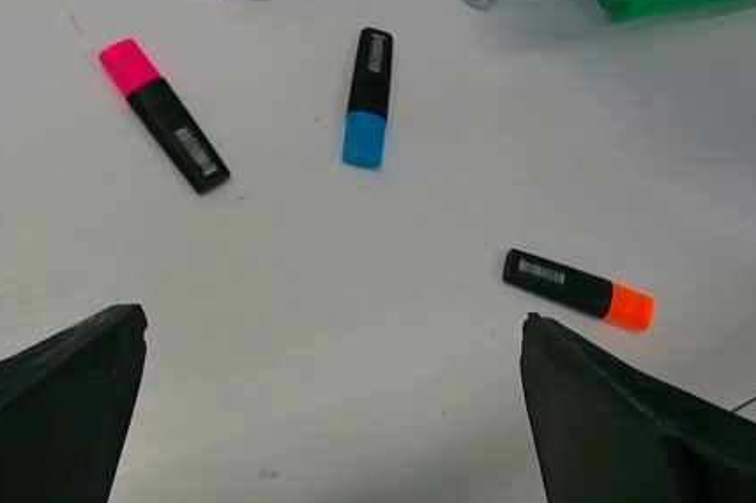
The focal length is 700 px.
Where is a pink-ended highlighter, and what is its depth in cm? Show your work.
Location: (135, 75)
Edges: (113, 47), (216, 184)
Apparent size = √((216 - 113)² + (184 - 47)²) = 171 px
True size ≈ 10.3 cm
Depth = focal length × true size / apparent size = 700 × 10.3 / 171 = 42.2 cm
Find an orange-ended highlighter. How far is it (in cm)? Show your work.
Location: (626, 307)
Edges: (506, 262), (653, 318)
Apparent size = √((653 - 506)² + (318 - 262)²) = 157 px
True size ≈ 10.7 cm
Depth = focal length × true size / apparent size = 700 × 10.7 / 157 = 47.7 cm
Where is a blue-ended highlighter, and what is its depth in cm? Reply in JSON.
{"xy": [366, 119], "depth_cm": 44.7}
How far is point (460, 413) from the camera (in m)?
0.414
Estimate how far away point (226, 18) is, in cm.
46.1
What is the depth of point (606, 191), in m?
0.504
